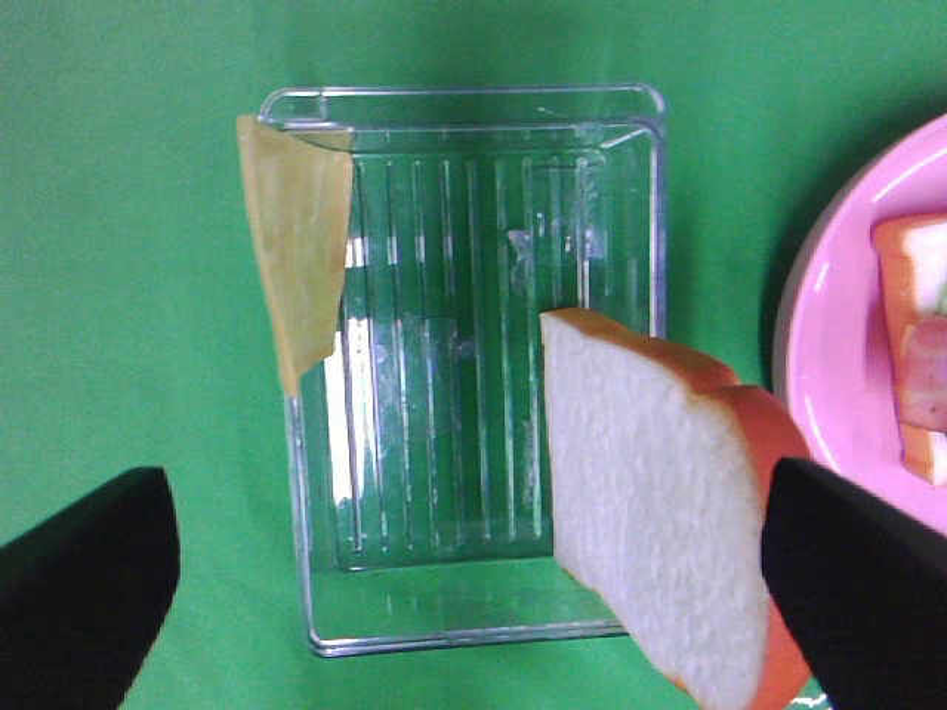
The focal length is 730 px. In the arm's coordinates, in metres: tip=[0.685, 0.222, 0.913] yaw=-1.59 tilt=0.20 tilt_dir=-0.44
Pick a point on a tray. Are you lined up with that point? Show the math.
Tray: pixel (508, 206)
Where the gripper would land: (425, 321)
Offset right in the image ≈ 0.033 m
Offset up in the image ≈ 0.048 m
Image right, in the arm's axes = (cos(yaw), sin(yaw)) = (cos(-1.59), sin(-1.59)) = (-0.019, -1.000)
Image up, in the arm's axes = (-sin(yaw), cos(yaw)) = (1.000, -0.019)
Move = offset right × image right + offset up × image up = 0.033 × (-0.019, -1.000) + 0.048 × (1.000, -0.019) = (0.047, -0.034) m
Target = tip + move = (0.685, 0.222) + (0.047, -0.034) = (0.732, 0.188) m
Distance to move = √(0.047² + (-0.034)²) = 0.058 m
Lined up (within 0.02 m)? 0.058 ≥ 0.02, so no
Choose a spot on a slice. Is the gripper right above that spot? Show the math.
Slice: pixel (909, 243)
Where the gripper would land: (425, 321)
Offset right in the image ≈ 0.187 m
Offset up in the image ≈ 0.036 m
Image right, in the arm's axes = (cos(yaw), sin(yaw)) = (cos(-1.59), sin(-1.59)) = (-0.019, -1.000)
Image up, in the arm's axes = (-sin(yaw), cos(yaw)) = (1.000, -0.019)
Move = offset right × image right + offset up × image up = 0.187 × (-0.019, -1.000) + 0.036 × (1.000, -0.019) = (0.032, -0.188) m
Target = tip + move = (0.685, 0.222) + (0.032, -0.188) = (0.717, 0.034) m
Distance to move = √(0.032² + (-0.188)²) = 0.191 m
Lined up (within 0.02 m)? 0.191 ≥ 0.02, so no
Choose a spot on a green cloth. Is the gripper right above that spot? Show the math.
Green cloth: pixel (139, 361)
Where the gripper would land: (425, 321)
Offset right in the image ≈ -0.113 m
Offset up in the image ≈ -0.016 m
Image right, in the arm's axes = (cos(yaw), sin(yaw)) = (cos(-1.59), sin(-1.59)) = (-0.019, -1.000)
Image up, in the arm's axes = (-sin(yaw), cos(yaw)) = (1.000, -0.019)
Move = offset right × image right + offset up × image up = -0.113 × (-0.019, -1.000) + (-0.016) × (1.000, -0.019) = (-0.014, 0.113) m
Target = tip + move = (0.685, 0.222) + (-0.014, 0.113) = (0.671, 0.335) m
Distance to move = √((-0.014)² + 0.113²) = 0.114 m
Lined up (within 0.02 m)? 0.114 ≥ 0.02, so no
